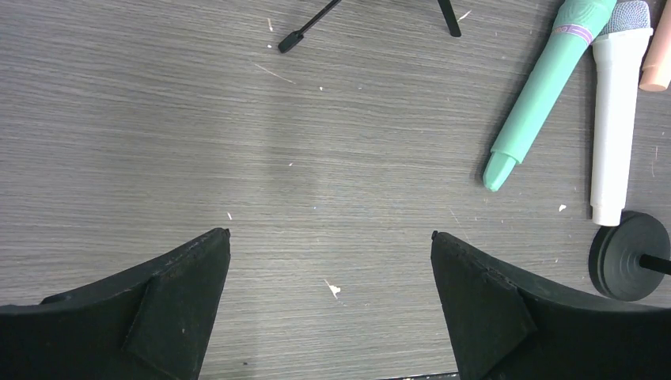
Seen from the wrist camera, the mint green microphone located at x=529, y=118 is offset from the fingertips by 19 cm right.
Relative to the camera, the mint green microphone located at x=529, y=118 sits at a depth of 33 cm.
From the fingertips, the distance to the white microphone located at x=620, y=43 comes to 38 cm.
